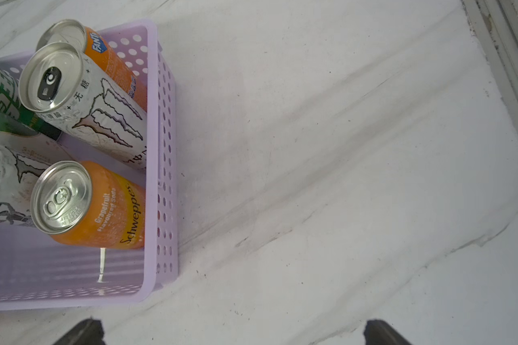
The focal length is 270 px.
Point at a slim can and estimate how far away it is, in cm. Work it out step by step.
Pixel: (70, 91)
Opposite edges: (73, 135), (109, 78)
Apparent span = sqrt((109 - 73)^2 + (135 - 78)^2) = 67 px
True span ≈ 5.2 cm
Distance = focal length * true span / apparent span = 270 * 5.2 / 67 = 21.0 cm
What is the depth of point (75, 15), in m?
0.44
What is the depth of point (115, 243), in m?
0.24
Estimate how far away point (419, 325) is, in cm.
23.4
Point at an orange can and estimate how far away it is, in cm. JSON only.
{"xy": [70, 32], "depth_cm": 25.1}
